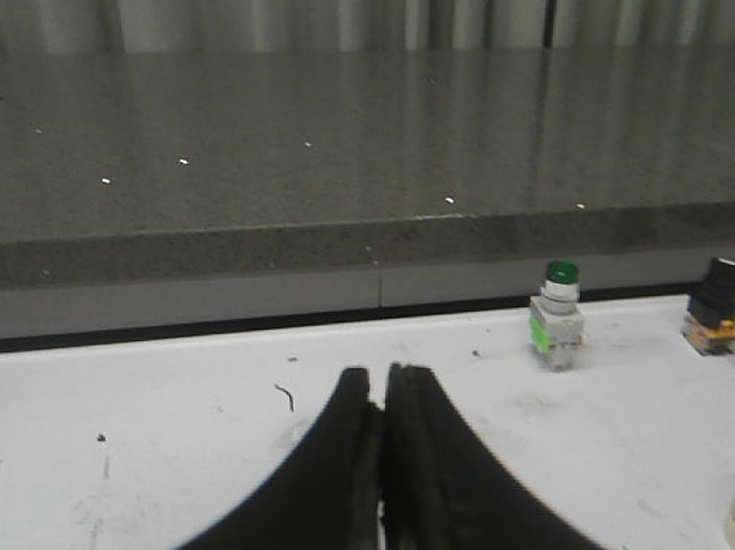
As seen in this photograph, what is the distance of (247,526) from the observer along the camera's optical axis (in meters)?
0.072

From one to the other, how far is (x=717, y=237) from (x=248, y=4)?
0.771 meters

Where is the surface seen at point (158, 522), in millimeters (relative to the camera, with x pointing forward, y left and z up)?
(410, 120, -143)

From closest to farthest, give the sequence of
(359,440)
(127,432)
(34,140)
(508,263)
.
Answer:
1. (359,440)
2. (127,432)
3. (508,263)
4. (34,140)

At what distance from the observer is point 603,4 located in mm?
1145

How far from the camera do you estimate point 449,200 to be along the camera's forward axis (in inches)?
22.96

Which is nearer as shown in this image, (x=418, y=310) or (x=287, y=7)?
(x=418, y=310)

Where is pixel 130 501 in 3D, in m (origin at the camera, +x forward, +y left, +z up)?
(0.424, 0.141, -0.135)

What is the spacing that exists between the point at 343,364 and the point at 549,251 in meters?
0.201

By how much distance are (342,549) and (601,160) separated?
2.166 ft

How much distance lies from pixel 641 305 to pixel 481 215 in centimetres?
18.0

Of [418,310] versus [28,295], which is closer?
[28,295]

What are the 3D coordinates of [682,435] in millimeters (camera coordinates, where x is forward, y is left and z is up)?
(470, -214, -109)

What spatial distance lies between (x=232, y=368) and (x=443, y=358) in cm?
16.5

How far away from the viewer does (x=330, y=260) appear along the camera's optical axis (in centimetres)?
56.0

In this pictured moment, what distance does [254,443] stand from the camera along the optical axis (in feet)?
1.532

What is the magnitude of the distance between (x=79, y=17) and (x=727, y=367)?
984mm

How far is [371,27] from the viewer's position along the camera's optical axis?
111.0 centimetres

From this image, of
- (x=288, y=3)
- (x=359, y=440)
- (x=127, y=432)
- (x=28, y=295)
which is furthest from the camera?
(x=288, y=3)

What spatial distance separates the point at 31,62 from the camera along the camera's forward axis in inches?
39.46

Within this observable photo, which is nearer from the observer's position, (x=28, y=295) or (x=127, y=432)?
(x=127, y=432)

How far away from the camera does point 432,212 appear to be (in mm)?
563

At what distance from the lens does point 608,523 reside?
405 mm
